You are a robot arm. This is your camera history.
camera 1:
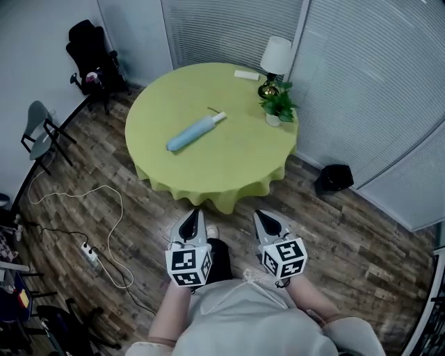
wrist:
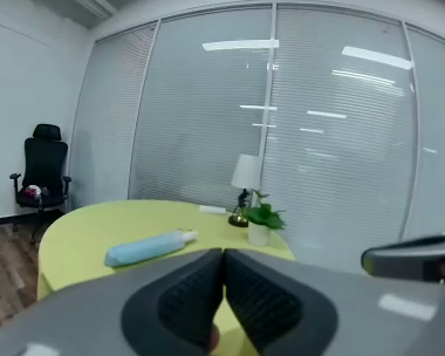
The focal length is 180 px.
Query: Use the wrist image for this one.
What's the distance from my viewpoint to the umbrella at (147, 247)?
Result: 46.9 cm
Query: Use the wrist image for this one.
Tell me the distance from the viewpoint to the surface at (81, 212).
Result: 67.8 cm
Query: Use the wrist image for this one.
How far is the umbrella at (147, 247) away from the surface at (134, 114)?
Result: 133.0 cm
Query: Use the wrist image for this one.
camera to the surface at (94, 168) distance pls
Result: 158.2 cm
